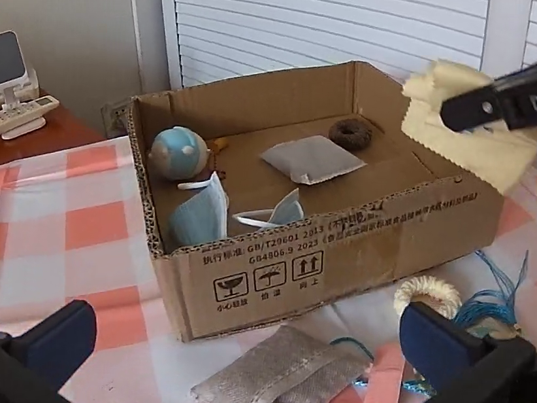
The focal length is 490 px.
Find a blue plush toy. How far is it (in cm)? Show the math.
Location: (179, 154)
Edges: (153, 140), (202, 168)
Apparent size = √((202 - 153)² + (168 - 140)²) = 56 px
Actual size ≈ 4.8 cm
Distance = focal length · actual size / apparent size = 490 · 4.8 / 56 = 42.0 cm
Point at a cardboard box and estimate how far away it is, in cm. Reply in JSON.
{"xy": [407, 213], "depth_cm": 29.8}
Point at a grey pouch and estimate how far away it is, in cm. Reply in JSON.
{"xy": [277, 387], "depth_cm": 24.8}
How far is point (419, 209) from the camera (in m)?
0.300
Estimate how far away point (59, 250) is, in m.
0.384
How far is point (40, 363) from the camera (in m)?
0.102
